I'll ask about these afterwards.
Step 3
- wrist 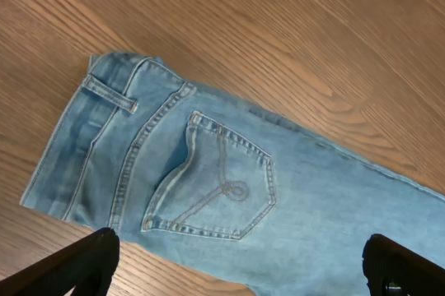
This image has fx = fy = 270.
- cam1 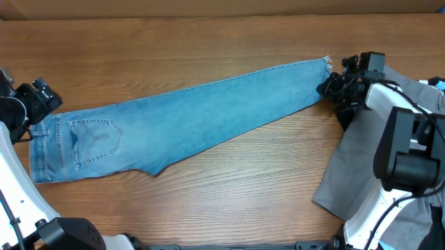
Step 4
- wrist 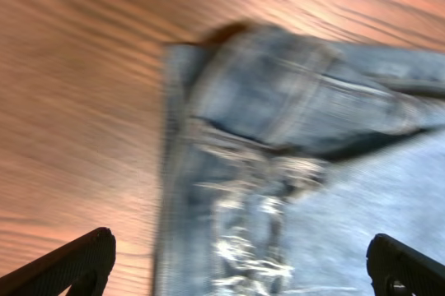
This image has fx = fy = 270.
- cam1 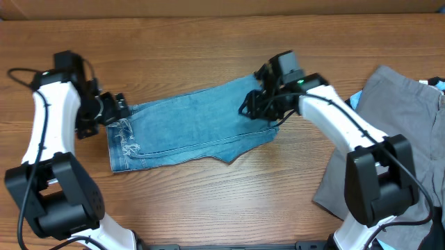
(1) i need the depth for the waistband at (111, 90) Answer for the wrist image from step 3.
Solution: about 31 centimetres
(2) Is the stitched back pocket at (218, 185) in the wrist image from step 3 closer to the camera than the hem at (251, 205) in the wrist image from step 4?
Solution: no
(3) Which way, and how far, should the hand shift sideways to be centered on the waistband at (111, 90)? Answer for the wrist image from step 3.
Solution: 15 centimetres to the left
